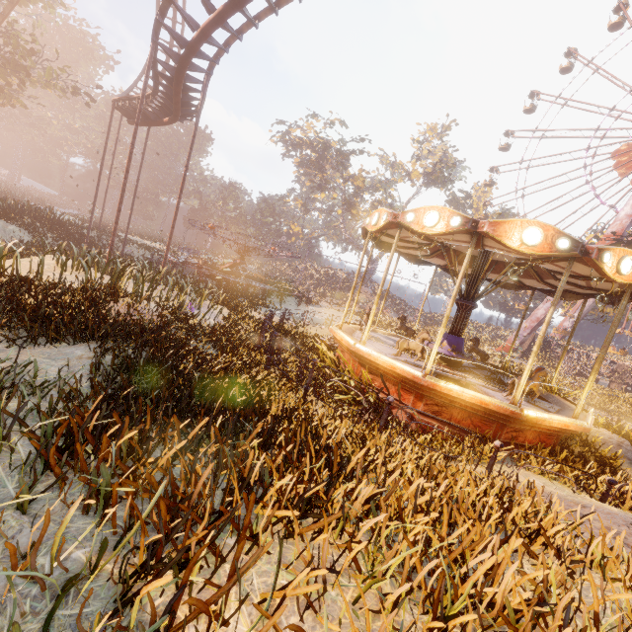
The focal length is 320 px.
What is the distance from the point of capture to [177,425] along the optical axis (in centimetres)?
291

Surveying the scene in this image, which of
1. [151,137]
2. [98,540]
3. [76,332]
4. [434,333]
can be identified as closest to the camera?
[98,540]

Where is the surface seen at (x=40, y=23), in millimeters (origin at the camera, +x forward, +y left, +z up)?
(25078, 21826, 23236)

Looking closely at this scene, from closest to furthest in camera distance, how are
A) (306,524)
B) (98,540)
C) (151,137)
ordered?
(98,540), (306,524), (151,137)

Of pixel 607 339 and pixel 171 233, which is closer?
pixel 607 339

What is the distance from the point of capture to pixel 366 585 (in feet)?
5.78

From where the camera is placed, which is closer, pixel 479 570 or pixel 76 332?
pixel 479 570

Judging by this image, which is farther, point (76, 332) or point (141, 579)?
point (76, 332)

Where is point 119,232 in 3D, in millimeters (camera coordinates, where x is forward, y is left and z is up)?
(37844, 23475, 9993)

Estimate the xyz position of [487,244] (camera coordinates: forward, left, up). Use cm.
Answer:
(754, -409, 171)

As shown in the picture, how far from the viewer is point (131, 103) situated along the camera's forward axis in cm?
2622

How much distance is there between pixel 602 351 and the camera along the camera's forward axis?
285 inches

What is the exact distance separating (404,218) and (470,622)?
24.6 feet

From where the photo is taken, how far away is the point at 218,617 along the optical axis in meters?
1.43

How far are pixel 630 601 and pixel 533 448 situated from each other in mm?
5470

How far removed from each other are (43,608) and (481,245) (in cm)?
862

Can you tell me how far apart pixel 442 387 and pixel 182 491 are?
6.05 metres

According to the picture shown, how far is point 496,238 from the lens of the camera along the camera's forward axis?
655 cm

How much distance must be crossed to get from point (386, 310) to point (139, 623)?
48019mm

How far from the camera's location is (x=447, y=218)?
23.2ft

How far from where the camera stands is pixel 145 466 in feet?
8.64

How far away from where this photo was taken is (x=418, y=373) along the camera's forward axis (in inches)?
284

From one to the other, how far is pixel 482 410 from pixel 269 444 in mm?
5585
